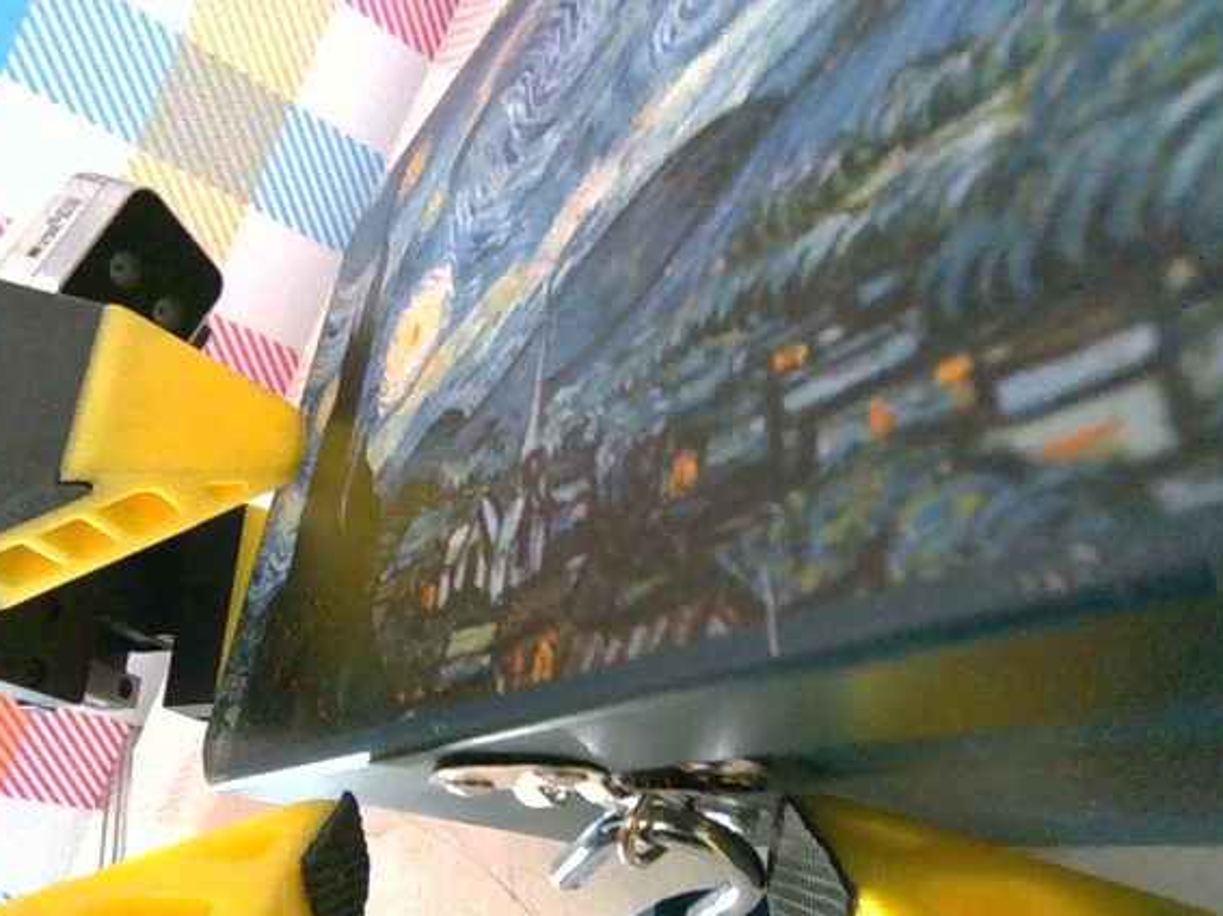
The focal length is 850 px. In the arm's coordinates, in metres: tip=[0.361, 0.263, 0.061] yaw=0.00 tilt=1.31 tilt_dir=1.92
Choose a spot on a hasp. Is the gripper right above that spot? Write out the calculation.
Hasp: pixel (582, 778)
Spot straight below the gripper: (563, 841)
Offset right in the picture ≈ 0.010 m
Offset up in the picture ≈ 0.002 m
Picture right, in the arm's axes = (cos(yaw), sin(yaw)) = (cos(0.00), sin(0.00)) = (1.000, 0.000)
Picture up, in the arm's axes = (-sin(yaw), cos(yaw)) = (0.000, 1.000)
Move = offset right × picture right + offset up × picture up = 0.010 × (1.000, 0.000) + 0.002 × (0.000, 1.000) = (0.010, 0.002) m
New position = tip + move = (0.361, 0.263) + (0.010, 0.002) = (0.371, 0.265) m
Length of the move = √(0.010² + 0.002²) = 0.010 m
Lined up (within 0.02 m)? 0.010 < 0.02, so yes
